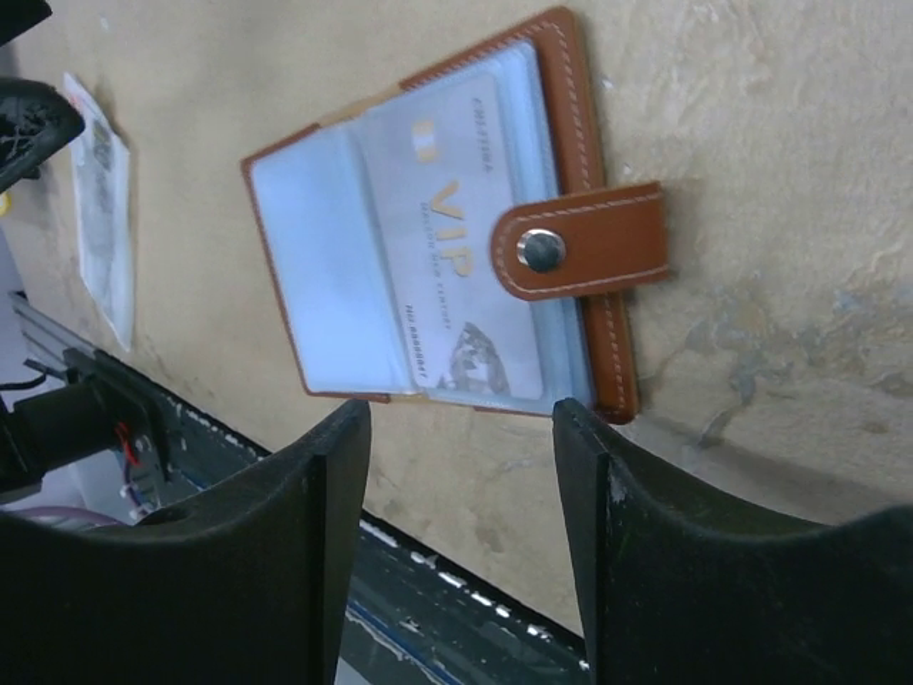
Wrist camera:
how far left or right do the fingers have to go to be in line with the thin card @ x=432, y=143
Tell me briefly.
0.8 cm left, roughly.
Which side would I find the card holder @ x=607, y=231 on relative to my fingers, left or right? Tell me briefly.
Hmm, right.
How far forward is the thin card, measured from the fingertips along where the gripper points? Tell me briefly.
Roughly 6.1 cm.
Tell me how far into the scene the card holder sits, measured from the camera. Tell me briefly.
Somewhere near 11.9 cm.
